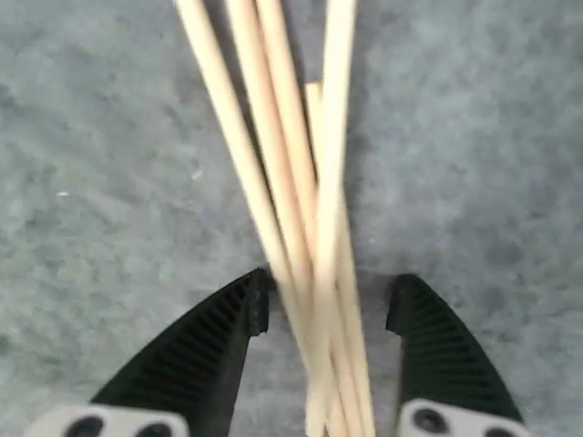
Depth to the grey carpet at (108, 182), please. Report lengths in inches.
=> 4.2
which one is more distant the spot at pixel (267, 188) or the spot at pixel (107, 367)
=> spot at pixel (107, 367)
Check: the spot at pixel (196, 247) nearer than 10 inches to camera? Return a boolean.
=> True
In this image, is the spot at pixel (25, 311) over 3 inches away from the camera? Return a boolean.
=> True
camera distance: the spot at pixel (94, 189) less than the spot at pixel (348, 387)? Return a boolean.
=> True
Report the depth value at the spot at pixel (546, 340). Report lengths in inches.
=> 5.3
